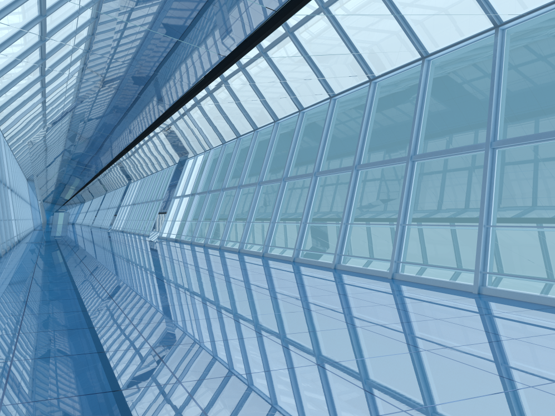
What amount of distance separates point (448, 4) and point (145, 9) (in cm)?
440

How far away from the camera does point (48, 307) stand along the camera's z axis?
6.13 metres

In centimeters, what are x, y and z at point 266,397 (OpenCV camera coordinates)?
(-7, 106, 324)

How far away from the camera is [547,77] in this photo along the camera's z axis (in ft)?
175

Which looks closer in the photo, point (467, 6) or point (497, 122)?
point (467, 6)

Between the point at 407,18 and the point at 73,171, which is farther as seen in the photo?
the point at 73,171

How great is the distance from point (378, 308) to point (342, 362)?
2423 millimetres

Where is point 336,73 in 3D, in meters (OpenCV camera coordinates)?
(1.32, -2.90, 10.17)

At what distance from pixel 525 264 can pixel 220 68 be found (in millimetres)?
51425

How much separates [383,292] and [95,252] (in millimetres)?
10909

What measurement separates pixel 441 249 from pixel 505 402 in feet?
154

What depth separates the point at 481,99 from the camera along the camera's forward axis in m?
51.8

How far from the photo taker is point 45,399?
10.4 feet

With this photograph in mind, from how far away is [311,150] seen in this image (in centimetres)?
3991

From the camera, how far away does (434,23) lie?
23.8 ft

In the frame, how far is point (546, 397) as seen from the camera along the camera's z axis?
3.28 meters

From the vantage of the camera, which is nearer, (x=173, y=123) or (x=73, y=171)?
(x=173, y=123)

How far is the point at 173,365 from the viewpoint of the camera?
388 centimetres

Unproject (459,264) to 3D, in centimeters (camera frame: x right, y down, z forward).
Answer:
(1748, 509, 4898)

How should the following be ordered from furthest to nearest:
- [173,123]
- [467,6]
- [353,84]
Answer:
[173,123] > [353,84] > [467,6]

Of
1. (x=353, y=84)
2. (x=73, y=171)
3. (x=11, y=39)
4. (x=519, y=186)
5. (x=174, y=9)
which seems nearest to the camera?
(x=174, y=9)

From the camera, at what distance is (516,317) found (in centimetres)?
579

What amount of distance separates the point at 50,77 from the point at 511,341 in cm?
1015
